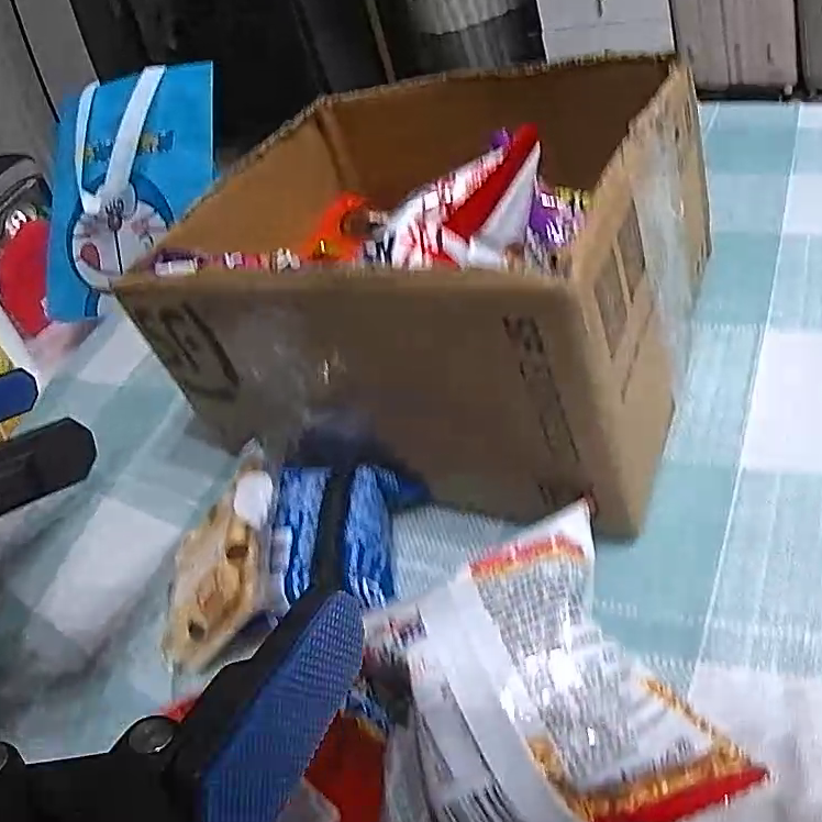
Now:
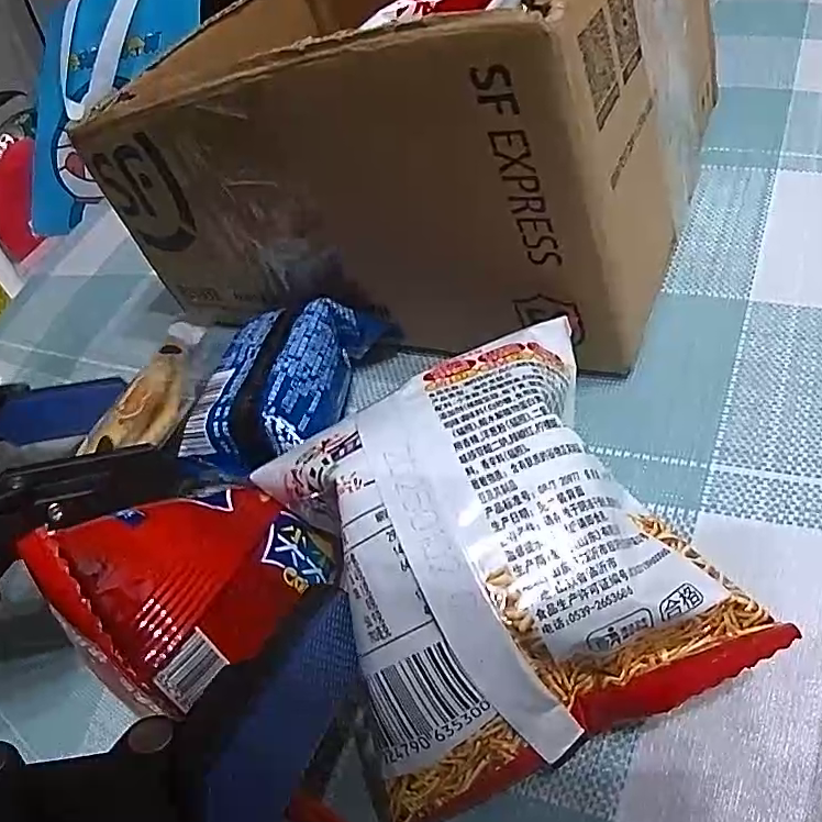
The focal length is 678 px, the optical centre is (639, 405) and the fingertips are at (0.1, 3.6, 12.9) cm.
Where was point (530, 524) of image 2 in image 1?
[560, 696]
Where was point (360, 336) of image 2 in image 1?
[400, 492]
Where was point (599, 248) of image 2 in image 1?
[613, 458]
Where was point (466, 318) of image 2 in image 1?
[492, 484]
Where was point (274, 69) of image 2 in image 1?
[324, 289]
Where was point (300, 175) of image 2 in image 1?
[346, 366]
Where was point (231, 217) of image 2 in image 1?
[276, 385]
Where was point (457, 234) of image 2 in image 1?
[488, 430]
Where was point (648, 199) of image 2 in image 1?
[652, 391]
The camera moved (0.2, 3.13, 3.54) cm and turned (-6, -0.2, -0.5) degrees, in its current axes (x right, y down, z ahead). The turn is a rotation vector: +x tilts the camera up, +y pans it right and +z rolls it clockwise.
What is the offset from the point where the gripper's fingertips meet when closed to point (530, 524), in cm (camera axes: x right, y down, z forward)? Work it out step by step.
Same point in image 1: (560, 696)
Lens distortion: too large to triangulate
Depth: about 12.1 cm
Right of the camera = (x - centre x) * depth / focal length = (530 - 639) * 12.1 / 678 = -1.9 cm
Down from the camera = (y - centre y) * depth / focal length = (524 - 405) * 12.1 / 678 = 2.1 cm
Offset = (right, down, depth) - fingertips = (-1.9, 2.1, 12.1) - (0.1, 3.6, 12.9) = (-2.0, -1.5, -0.8) cm
If I closed now, would that point be between the fingertips? maybe
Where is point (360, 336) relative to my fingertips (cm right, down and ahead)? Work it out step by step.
Same point in image 1: (400, 492)
Lens distortion: too large to triangulate
Depth: about 20.8 cm
Right of the camera: about -9.1 cm
Down from the camera: about -2.3 cm
Offset = (right, down, depth) - fingertips = (-9.1, -2.3, 20.8) - (0.1, 3.6, 12.9) = (-9.2, -5.9, 7.9) cm
If I closed now, would that point be between the fingertips? no
